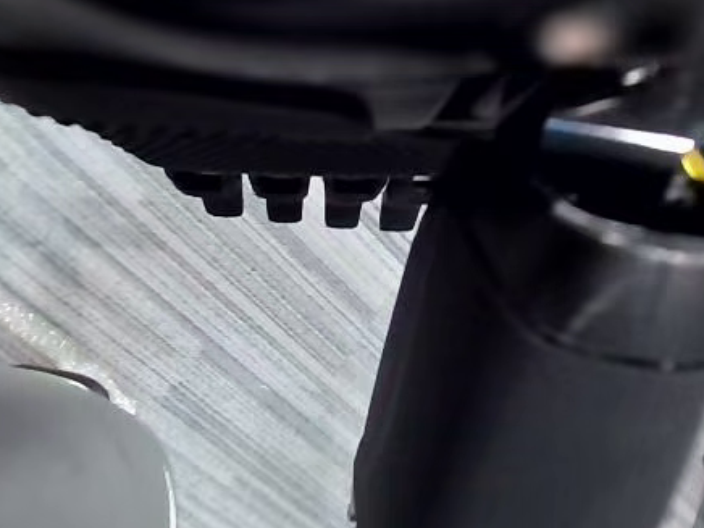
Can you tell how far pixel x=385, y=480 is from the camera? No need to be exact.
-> 6 cm
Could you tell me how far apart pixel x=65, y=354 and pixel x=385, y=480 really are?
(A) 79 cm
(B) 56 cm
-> B
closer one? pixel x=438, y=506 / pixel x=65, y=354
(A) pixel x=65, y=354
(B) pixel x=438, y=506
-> B
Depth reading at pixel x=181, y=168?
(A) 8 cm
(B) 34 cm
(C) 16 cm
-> A
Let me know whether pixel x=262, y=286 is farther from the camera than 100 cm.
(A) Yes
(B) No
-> B
